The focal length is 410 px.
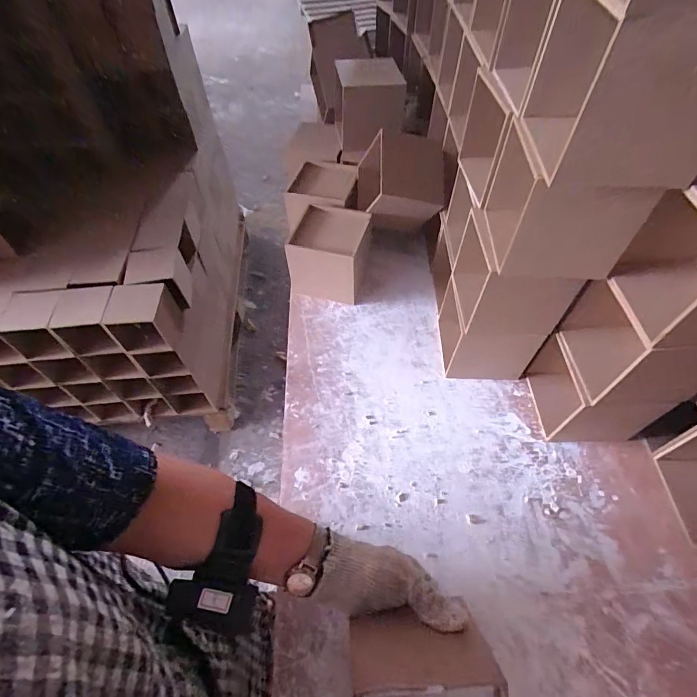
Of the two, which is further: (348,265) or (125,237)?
(125,237)

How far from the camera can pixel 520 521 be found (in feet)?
1.61

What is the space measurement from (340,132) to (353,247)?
0.38 metres

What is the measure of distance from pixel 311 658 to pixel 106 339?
2.639ft

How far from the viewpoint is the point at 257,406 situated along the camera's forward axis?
1.39m

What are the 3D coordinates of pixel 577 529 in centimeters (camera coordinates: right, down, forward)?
(27.5, 21.7, 48.7)

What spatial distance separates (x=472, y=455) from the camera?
1.767 feet

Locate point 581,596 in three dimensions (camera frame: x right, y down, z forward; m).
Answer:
(0.256, 0.273, 0.446)

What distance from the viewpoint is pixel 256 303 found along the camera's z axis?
174.3 centimetres

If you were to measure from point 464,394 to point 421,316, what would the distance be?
0.15 meters

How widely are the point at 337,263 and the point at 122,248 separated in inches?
26.34

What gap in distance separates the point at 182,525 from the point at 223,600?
0.07 m

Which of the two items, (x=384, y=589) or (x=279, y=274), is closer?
(x=384, y=589)

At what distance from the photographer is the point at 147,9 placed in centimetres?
101.0

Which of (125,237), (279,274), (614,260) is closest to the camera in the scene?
(614,260)

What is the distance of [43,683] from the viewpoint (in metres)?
0.17

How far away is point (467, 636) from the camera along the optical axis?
0.33 metres

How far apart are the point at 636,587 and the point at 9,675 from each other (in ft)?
1.83

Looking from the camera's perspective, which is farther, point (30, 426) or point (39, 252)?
point (39, 252)

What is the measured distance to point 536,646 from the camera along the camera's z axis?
0.42 metres

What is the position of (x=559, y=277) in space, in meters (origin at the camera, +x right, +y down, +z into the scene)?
(0.220, -0.074, 0.423)

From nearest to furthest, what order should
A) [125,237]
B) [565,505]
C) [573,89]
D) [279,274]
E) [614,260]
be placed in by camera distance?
[573,89] → [614,260] → [565,505] → [125,237] → [279,274]

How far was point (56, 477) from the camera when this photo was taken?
255 mm
